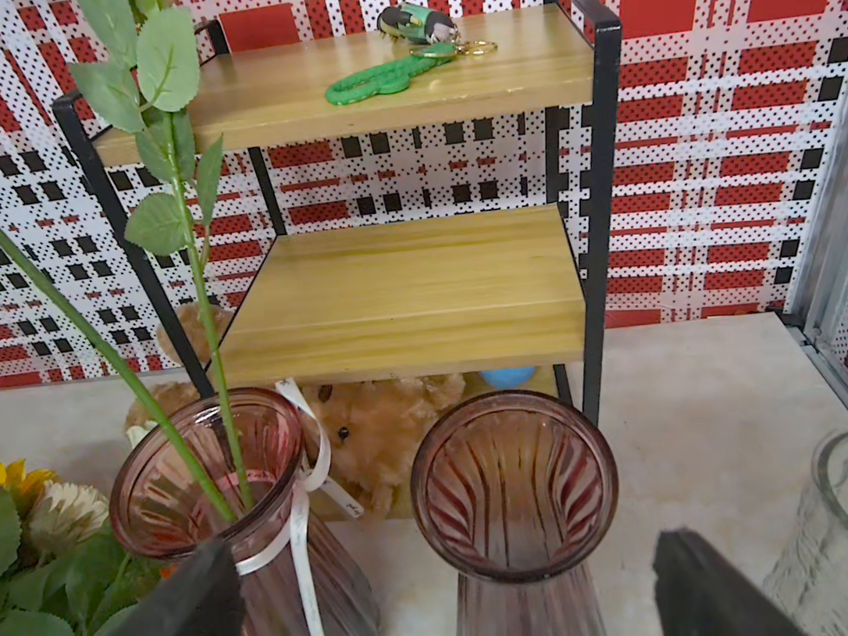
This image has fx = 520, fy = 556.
> In a mirrored copy of the camera image, which side of the plush toy @ (379, 417) would the plain ribbed vase @ (514, 466) appear on: right or left?
left
> From the camera's view, to catch the plain ribbed vase @ (514, 466) before it topples sideways into the plush toy @ (379, 417), put the support on its right or left side?
left
